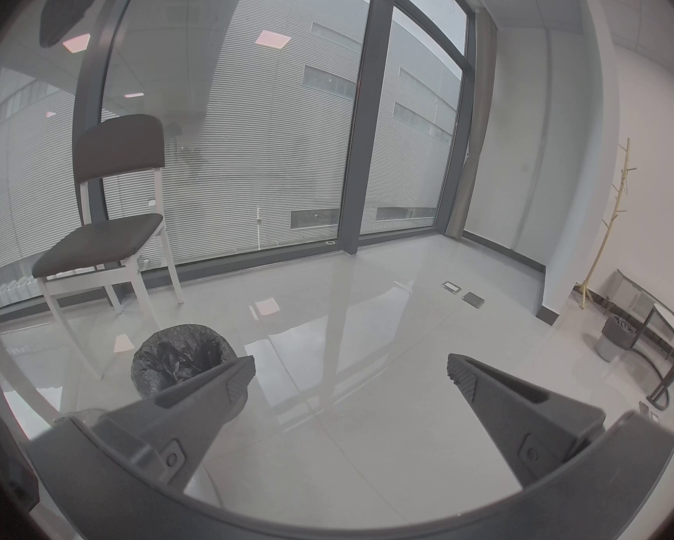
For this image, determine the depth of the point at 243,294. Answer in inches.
36.5 inches.
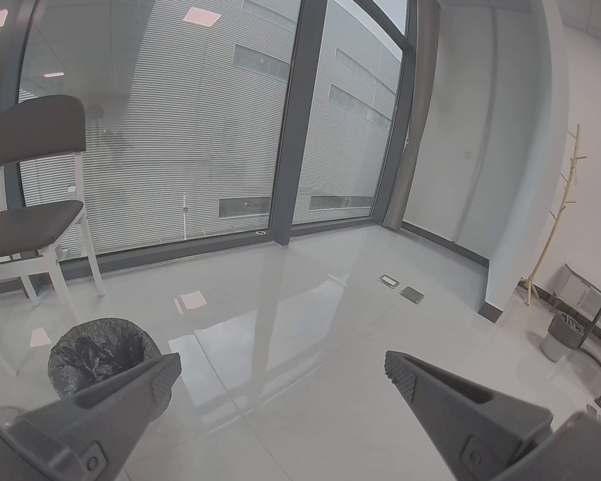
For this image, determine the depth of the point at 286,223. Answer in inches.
56.6 inches.
